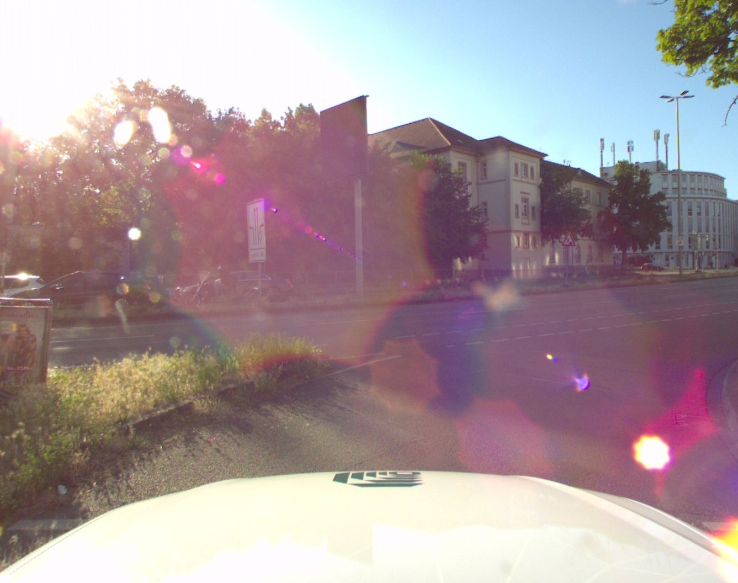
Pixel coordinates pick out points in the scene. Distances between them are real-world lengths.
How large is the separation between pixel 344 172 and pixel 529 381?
13.5 m

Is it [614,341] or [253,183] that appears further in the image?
[253,183]

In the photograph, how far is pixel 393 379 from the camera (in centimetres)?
751

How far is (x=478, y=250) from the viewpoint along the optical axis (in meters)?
46.2

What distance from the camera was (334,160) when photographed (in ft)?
64.9

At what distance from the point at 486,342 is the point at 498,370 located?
268 cm

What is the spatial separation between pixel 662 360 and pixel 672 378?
137 cm

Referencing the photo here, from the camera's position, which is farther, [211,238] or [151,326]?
[211,238]

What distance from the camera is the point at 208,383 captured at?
6194 millimetres

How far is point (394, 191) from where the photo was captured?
4548 centimetres

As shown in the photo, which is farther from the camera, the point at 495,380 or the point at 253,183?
the point at 253,183

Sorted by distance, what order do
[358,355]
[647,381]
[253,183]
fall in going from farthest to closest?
[253,183], [358,355], [647,381]

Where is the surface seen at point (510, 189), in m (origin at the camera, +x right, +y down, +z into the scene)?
(13.68, -9.76, 51.22)

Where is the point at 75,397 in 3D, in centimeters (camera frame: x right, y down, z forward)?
(-270, 96, 499)

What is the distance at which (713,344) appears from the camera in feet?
33.6

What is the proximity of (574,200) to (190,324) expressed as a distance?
155ft

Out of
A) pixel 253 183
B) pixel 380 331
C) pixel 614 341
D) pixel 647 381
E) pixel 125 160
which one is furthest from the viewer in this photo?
pixel 125 160

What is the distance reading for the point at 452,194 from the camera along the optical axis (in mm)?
43252

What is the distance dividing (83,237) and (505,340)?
2666 centimetres

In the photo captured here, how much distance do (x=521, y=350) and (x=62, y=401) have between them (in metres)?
7.45

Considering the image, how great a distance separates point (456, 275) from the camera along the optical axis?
51.6m

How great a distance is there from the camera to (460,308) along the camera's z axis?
59.2 ft

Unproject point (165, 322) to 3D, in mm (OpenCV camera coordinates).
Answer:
(-5619, 829, 14818)
